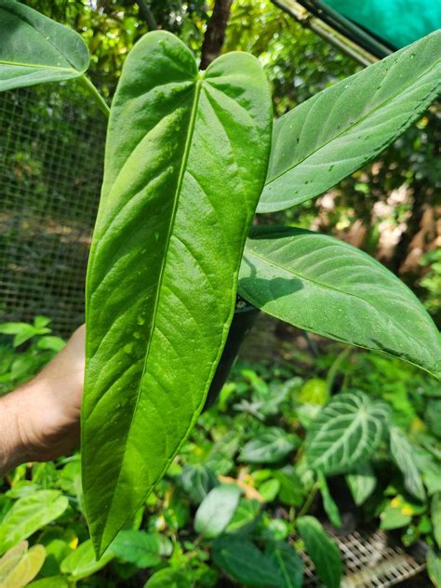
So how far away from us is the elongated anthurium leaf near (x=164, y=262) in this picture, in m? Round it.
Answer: 0.34 m
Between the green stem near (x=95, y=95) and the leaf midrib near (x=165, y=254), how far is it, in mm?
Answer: 185 mm
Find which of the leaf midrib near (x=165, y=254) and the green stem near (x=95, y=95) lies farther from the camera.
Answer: the green stem
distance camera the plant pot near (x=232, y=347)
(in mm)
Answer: 548 mm
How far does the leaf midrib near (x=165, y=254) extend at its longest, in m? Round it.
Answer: 0.31 m
